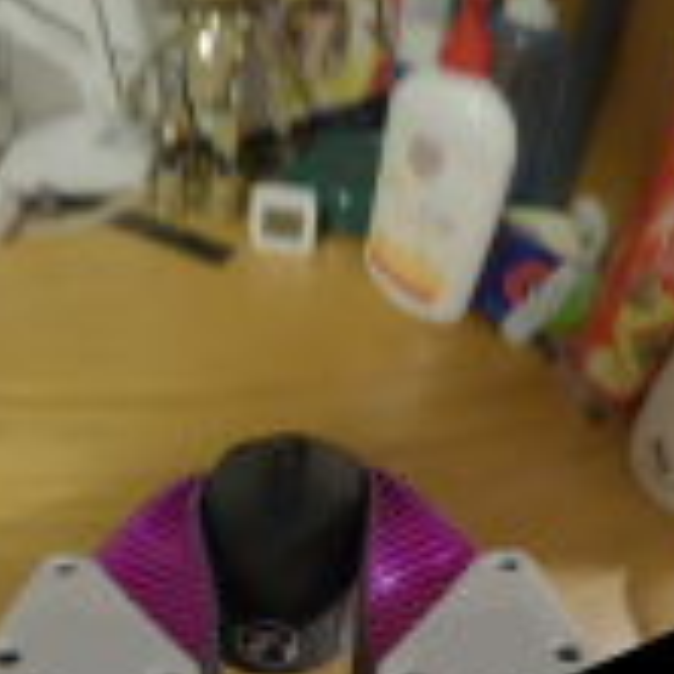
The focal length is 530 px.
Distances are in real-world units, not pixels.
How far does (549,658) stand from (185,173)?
37.5 cm

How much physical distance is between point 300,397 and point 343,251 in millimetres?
131

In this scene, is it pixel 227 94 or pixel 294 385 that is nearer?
pixel 294 385

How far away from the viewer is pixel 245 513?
0.126m

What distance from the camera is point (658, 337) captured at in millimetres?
257

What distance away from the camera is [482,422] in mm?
286

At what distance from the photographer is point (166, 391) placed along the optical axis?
0.277 m

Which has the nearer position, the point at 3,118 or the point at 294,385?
the point at 294,385

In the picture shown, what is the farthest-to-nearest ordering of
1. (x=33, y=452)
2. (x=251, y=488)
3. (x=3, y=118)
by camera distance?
(x=3, y=118), (x=33, y=452), (x=251, y=488)

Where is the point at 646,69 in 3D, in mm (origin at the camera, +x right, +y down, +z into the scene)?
(227, -176, 291)

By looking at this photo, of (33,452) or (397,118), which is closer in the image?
(33,452)

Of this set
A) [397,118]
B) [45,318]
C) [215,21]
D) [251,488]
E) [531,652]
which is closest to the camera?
[531,652]

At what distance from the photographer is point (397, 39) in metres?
0.421

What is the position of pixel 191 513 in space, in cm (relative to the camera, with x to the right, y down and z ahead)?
(-3.6, 4.6, 12.8)

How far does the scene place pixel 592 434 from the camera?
0.934ft

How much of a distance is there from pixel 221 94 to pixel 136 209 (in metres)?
0.111

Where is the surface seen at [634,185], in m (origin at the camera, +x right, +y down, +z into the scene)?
(0.222, -0.102, 0.334)

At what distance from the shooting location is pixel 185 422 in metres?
0.266

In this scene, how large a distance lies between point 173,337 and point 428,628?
25.0 cm

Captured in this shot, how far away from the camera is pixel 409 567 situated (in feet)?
0.354

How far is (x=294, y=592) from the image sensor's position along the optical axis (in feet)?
0.384

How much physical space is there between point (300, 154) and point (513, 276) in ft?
0.635

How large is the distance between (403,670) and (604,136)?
1.302 ft
